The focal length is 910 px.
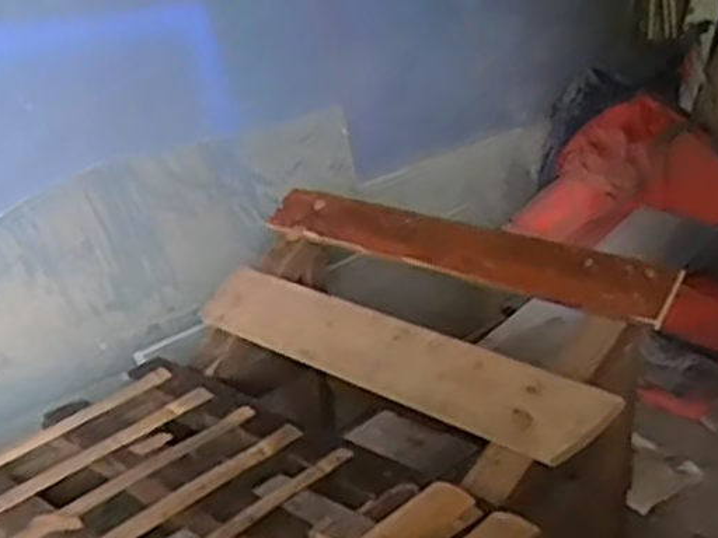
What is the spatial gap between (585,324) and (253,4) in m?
0.903

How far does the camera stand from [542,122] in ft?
7.180

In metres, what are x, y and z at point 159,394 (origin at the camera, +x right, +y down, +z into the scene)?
(-0.266, 0.167, 1.227)

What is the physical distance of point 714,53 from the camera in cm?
210.9

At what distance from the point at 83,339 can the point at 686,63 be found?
1.513m

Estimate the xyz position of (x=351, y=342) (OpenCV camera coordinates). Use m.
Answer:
(-0.010, 0.096, 1.191)

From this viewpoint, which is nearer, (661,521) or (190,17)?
(661,521)

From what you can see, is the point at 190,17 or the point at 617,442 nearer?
the point at 617,442

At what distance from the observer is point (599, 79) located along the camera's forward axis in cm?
222.1

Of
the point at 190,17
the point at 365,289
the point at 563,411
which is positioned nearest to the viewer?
the point at 563,411

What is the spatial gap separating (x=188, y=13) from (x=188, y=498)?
0.917 meters

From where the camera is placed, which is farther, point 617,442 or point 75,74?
point 75,74

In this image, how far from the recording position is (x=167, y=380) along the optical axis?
1.243 metres

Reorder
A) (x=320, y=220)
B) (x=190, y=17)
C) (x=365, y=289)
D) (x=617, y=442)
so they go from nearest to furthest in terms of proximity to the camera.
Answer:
1. (x=617, y=442)
2. (x=320, y=220)
3. (x=190, y=17)
4. (x=365, y=289)

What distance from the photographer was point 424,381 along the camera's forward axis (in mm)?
1098

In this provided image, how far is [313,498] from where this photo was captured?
1.002 metres

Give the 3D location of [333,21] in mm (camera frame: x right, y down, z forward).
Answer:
(-50, -481, 1779)

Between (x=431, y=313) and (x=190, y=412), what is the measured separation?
0.936 metres

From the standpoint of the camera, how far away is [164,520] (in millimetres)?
995

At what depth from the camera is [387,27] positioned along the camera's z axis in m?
1.852

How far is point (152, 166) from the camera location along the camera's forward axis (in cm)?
160.7

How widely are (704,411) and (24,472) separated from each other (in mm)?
1231

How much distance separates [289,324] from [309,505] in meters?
0.330
